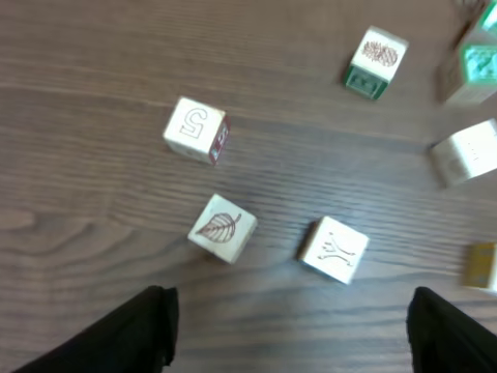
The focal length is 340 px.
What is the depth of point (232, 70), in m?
0.253
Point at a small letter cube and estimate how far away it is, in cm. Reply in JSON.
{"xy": [332, 254], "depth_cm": 19.5}
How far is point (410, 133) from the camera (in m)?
0.248
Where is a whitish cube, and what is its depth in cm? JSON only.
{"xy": [474, 151], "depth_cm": 21.3}
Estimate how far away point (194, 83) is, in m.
0.249
